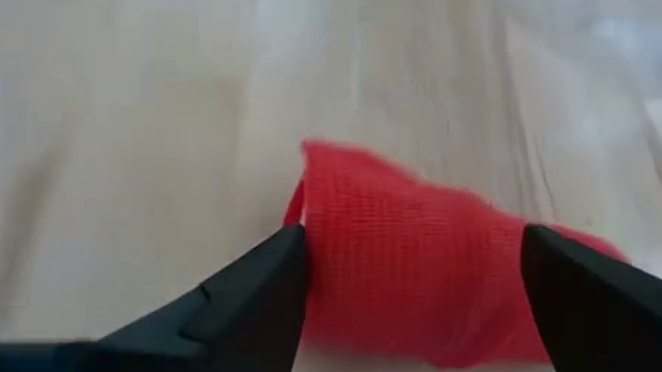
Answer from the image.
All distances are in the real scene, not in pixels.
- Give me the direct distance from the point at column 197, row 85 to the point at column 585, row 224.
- 0.168 metres
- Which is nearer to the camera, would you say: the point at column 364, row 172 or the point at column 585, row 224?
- the point at column 364, row 172
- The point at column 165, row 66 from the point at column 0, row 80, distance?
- 0.043 metres
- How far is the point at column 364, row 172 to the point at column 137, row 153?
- 0.066 metres
